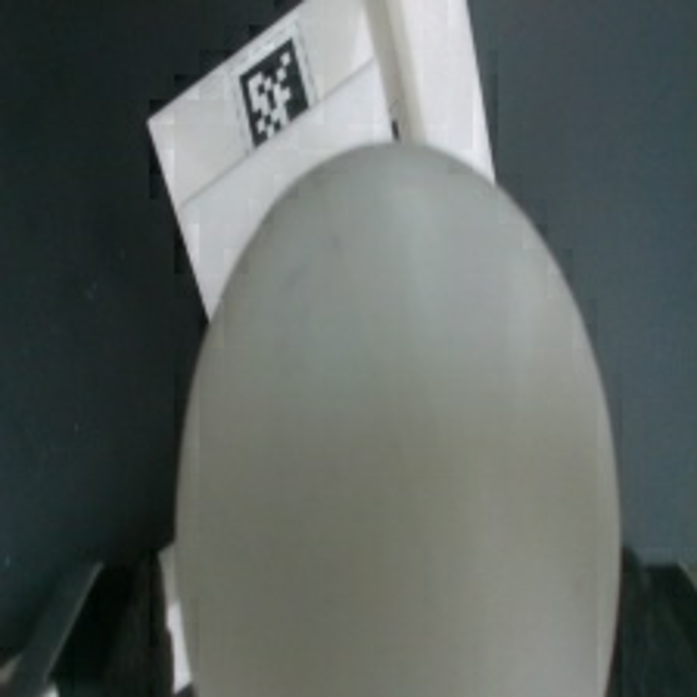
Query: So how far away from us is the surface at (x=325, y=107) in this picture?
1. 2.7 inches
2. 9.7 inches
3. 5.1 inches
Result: 3.
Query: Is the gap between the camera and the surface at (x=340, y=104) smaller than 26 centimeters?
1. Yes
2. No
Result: 1.
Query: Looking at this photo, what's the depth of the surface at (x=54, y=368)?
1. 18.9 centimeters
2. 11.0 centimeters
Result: 1.
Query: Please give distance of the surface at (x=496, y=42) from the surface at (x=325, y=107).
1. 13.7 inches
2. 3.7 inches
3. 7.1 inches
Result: 2.
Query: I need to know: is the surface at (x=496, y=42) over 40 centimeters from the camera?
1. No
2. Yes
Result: 1.
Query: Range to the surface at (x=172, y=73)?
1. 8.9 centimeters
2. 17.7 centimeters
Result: 2.
